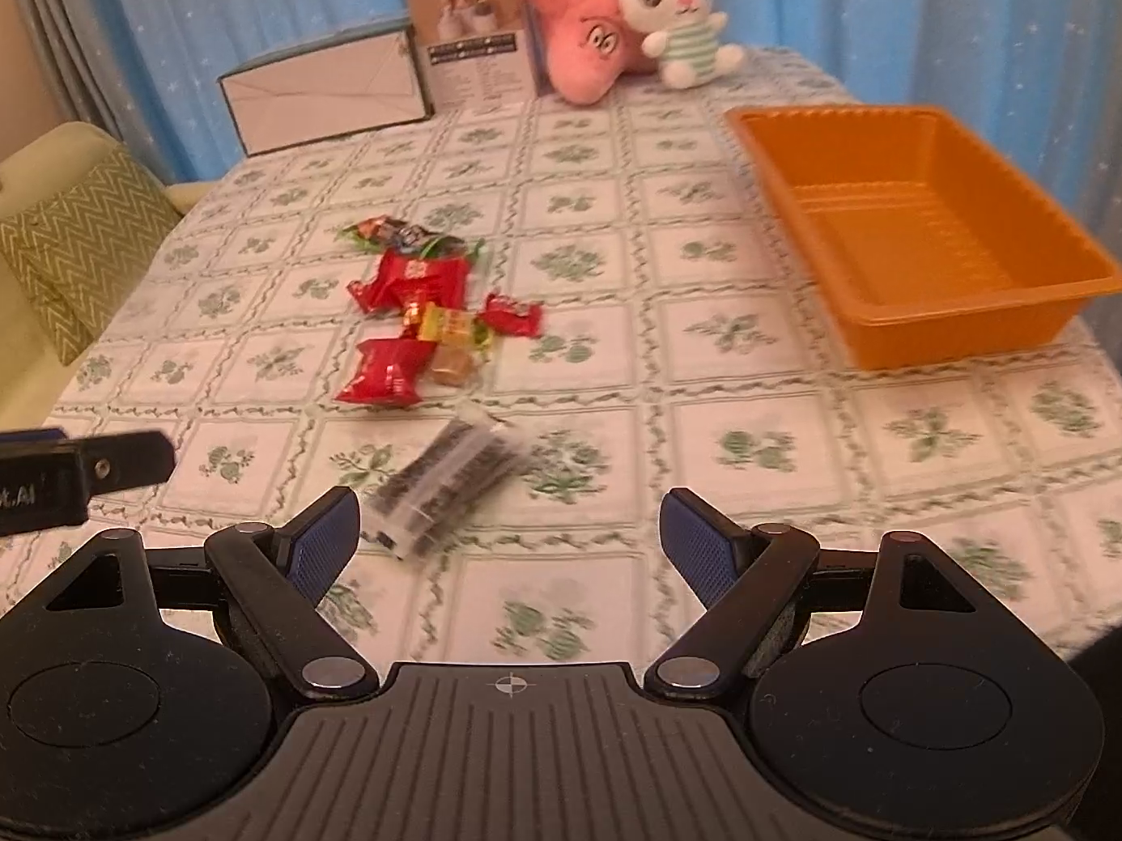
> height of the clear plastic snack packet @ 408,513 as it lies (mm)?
It stands 22 mm high.
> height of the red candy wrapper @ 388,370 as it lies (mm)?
Its top is 28 mm up.
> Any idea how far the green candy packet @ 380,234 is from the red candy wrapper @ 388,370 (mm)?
It comes to 178 mm.
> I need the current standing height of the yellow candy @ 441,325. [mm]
I'd say 17 mm.
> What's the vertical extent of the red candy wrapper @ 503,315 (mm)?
I'd say 19 mm.
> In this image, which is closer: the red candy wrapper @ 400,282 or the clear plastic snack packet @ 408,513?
That would be the clear plastic snack packet.
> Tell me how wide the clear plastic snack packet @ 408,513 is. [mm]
About 34 mm across.
